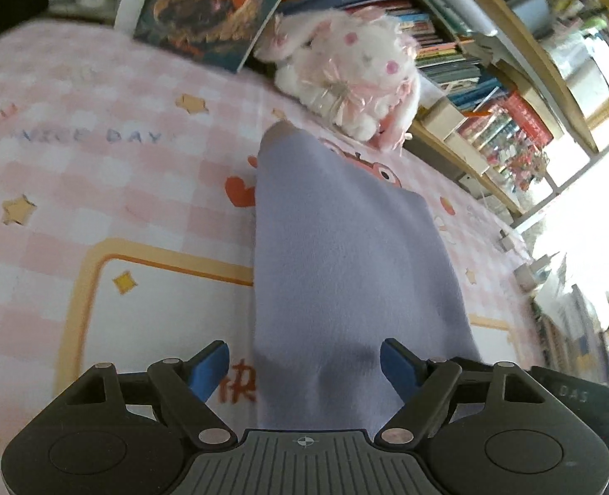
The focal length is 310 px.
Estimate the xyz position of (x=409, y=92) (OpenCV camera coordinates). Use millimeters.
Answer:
(138, -209, 362)

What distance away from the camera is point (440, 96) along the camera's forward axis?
490 millimetres

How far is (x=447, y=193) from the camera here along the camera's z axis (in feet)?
1.653

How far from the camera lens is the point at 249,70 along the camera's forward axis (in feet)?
1.260

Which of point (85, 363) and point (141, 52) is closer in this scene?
point (85, 363)

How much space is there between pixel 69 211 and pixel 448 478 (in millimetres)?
224

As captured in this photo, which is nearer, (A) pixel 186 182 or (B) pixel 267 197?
(B) pixel 267 197

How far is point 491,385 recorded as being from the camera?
0.071 metres

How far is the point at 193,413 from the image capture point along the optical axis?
6.4cm

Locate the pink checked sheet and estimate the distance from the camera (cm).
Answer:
[76, 149], 18.3 cm

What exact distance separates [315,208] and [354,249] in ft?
0.113

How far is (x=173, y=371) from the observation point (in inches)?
3.35

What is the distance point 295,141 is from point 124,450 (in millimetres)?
205

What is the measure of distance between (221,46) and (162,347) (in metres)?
0.345

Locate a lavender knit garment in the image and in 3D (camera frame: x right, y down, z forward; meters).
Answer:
(340, 256), at (0.021, 0.005, 0.182)

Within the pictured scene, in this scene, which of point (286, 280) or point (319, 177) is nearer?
point (286, 280)

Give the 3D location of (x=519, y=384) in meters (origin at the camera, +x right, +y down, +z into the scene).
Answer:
(0.066, 0.040, 0.072)

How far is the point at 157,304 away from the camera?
0.162 m

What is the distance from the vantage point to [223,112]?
29.8cm
